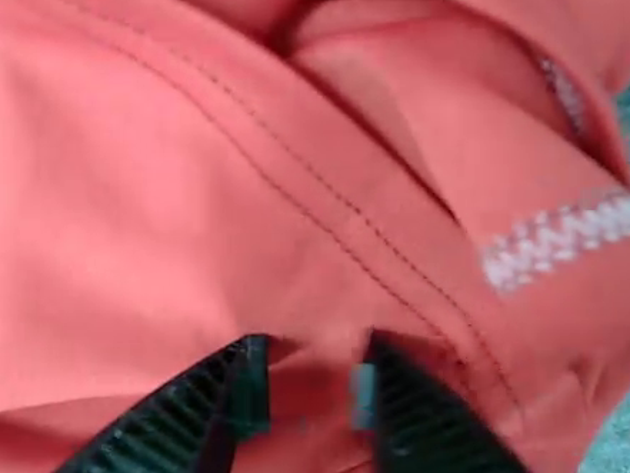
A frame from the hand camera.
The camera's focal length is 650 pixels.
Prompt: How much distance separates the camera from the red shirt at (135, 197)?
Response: The red shirt at (135, 197) lies at roughly 12.5 centimeters from the camera.

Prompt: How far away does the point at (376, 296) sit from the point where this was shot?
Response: From the viewpoint of this photo, the point at (376, 296) is 12.9 centimeters away.

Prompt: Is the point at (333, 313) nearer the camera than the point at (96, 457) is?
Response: no

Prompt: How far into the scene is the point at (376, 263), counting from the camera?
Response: Along the camera's viewing axis, the point at (376, 263) is 12.7 centimeters out.

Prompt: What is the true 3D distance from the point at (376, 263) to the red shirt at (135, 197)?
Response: The distance from the point at (376, 263) to the red shirt at (135, 197) is 4.9 centimeters.

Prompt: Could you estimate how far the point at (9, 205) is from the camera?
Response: The point at (9, 205) lies at roughly 12.6 centimeters from the camera.

